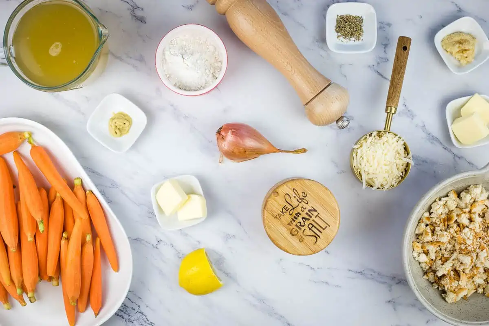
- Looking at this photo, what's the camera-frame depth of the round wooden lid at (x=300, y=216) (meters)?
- About 0.634 m.
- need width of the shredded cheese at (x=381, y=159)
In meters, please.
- About 0.066 m.
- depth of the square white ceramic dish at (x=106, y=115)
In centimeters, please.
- Close to 66.7 cm.
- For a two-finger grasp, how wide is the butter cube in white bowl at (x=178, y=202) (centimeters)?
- The butter cube in white bowl at (x=178, y=202): about 6.1 cm.
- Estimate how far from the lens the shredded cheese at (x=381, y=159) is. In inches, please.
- 25.6 in, roughly.
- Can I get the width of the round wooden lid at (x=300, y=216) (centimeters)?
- That'd be about 8.9 cm.
